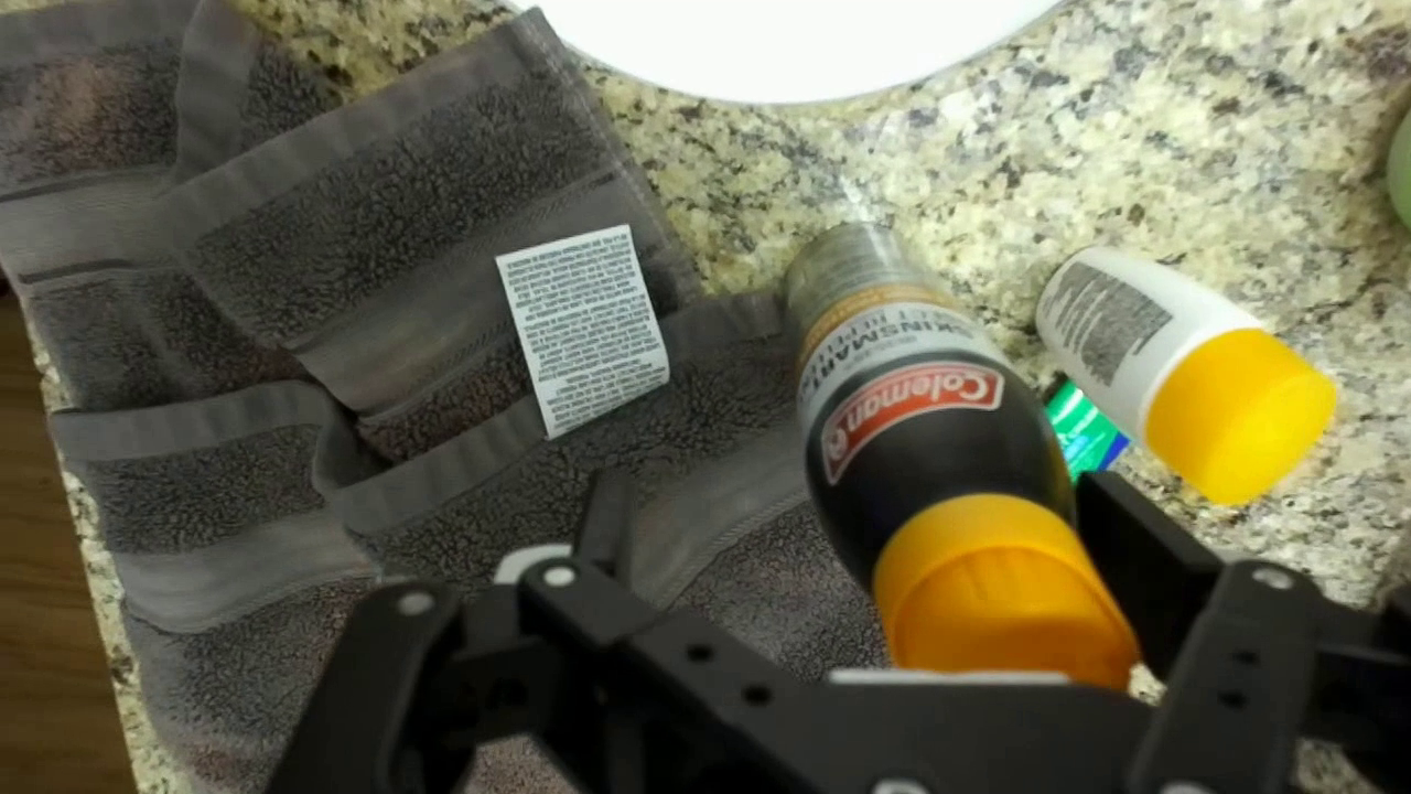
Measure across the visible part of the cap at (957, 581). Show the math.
True span: about 3.5 cm
Opposite edges: (874, 572), (1112, 598)
Apparent span = sqrt((1112 - 874)^2 + (598 - 572)^2) = 239 px
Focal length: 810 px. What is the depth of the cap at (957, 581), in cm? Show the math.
Distance = focal length * true span / apparent span = 810 * 3.5 / 239 = 11.9 cm
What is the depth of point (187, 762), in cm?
34.6
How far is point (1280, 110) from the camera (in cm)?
26.0
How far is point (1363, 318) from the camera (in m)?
0.284
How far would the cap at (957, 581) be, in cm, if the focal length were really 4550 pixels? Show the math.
Distance = focal length * true span / apparent span = 4550 * 3.5 / 239 = 66.6 cm
